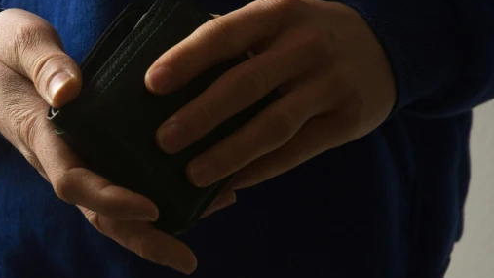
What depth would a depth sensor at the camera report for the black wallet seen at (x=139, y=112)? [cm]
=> Roughly 54.3 centimeters.
